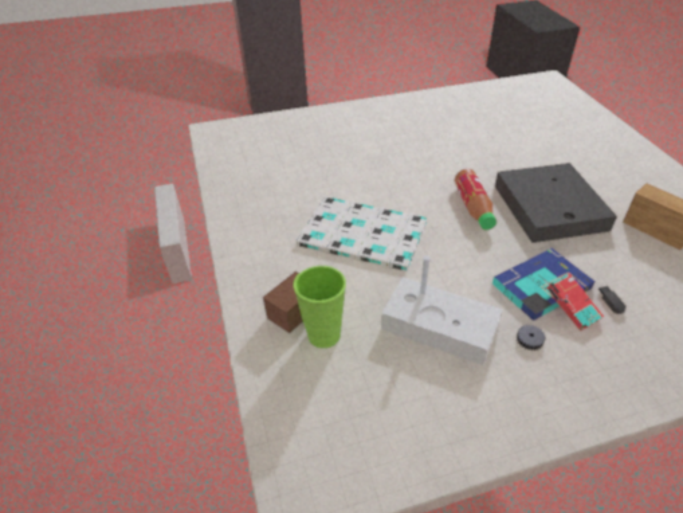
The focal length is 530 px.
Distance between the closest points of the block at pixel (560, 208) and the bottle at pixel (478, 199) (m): 0.039 m
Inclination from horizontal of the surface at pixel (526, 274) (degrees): 0°
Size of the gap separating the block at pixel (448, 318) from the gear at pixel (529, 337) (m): 0.028 m
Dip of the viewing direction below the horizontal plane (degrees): 42°
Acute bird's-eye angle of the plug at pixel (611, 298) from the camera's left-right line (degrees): 76°
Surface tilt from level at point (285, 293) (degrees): 0°
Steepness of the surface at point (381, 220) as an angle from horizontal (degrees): 0°
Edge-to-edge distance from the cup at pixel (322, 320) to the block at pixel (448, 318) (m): 0.056 m
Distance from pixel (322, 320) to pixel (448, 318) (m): 0.182 m
